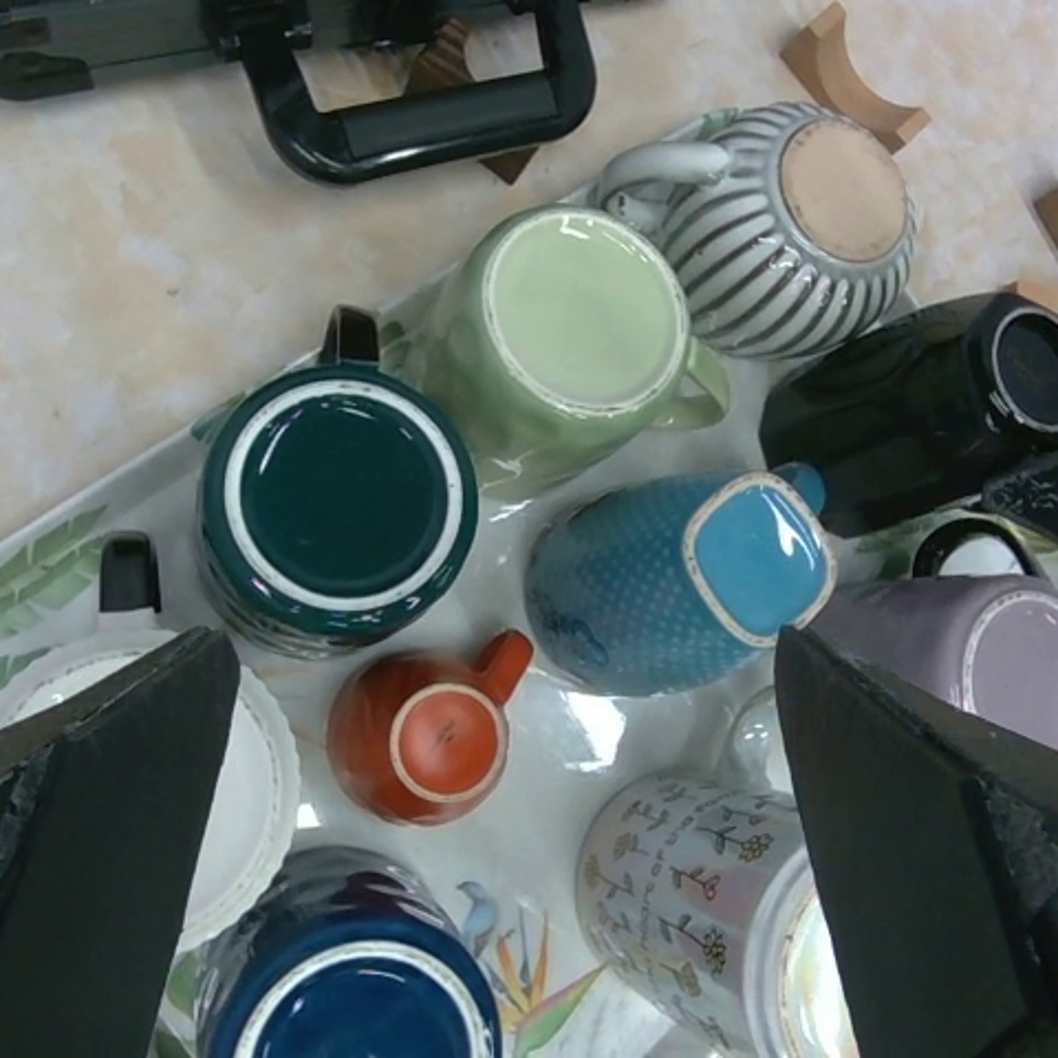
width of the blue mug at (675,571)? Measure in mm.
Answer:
70 mm.
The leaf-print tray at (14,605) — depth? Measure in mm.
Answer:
325 mm.
